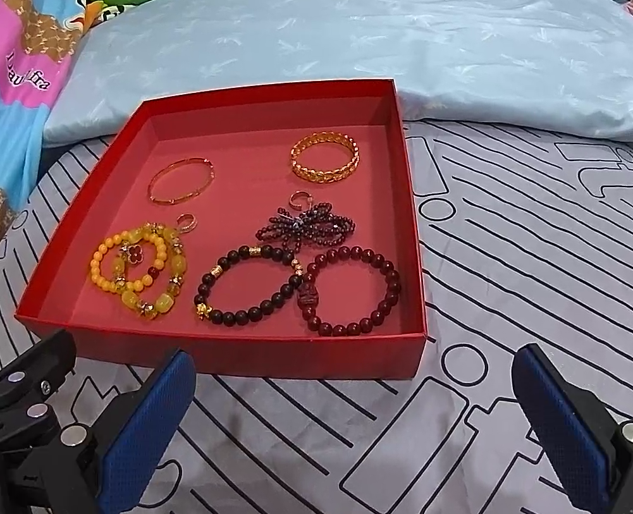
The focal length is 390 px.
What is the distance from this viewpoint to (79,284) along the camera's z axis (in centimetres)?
25.6

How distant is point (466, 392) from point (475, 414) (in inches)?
0.52

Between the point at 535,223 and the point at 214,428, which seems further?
the point at 535,223

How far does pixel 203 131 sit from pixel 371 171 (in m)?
0.172

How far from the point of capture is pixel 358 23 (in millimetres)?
436

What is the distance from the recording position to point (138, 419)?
0.080m

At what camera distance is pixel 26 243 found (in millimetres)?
301

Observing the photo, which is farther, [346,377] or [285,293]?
[285,293]

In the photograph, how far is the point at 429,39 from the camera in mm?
393

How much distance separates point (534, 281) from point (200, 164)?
285 millimetres

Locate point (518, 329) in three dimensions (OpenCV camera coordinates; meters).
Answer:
(0.116, 0.043, 0.203)

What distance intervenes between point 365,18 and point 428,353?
441 mm

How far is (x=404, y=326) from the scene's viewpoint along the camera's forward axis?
8.35 inches

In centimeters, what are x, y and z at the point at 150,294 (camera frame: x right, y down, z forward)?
(-11.3, 2.6, 24.9)

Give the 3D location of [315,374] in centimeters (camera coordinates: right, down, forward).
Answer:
(-0.1, 6.0, 19.5)

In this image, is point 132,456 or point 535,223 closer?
point 132,456

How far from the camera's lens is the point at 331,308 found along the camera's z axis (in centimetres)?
22.7

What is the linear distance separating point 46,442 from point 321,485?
0.423ft

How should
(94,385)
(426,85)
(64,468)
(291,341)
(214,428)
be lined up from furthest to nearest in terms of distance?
(426,85), (94,385), (214,428), (291,341), (64,468)

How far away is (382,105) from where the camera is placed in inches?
12.72

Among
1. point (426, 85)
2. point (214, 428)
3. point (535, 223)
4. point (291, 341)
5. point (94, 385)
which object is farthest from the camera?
point (426, 85)

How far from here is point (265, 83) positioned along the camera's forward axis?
13.95 inches

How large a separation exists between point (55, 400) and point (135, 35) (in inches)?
22.73
